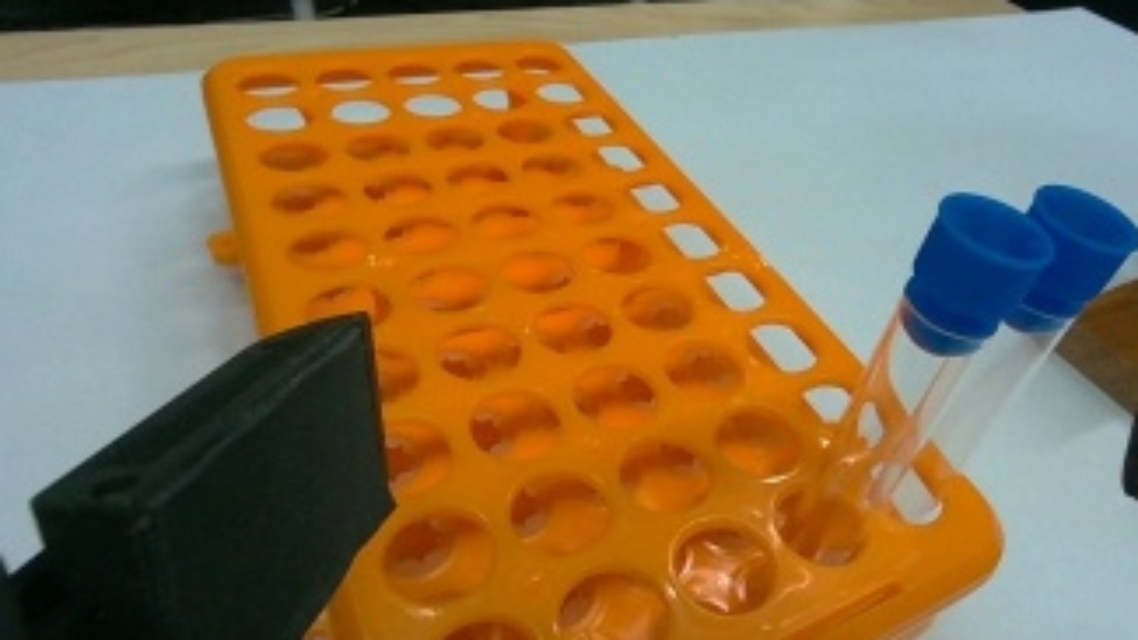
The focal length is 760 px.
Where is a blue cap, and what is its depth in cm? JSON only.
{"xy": [985, 253], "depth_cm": 9.7}
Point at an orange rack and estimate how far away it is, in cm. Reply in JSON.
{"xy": [576, 596], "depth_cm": 13.4}
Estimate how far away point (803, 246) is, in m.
0.306
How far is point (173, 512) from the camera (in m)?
0.053
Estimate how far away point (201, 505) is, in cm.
5.6
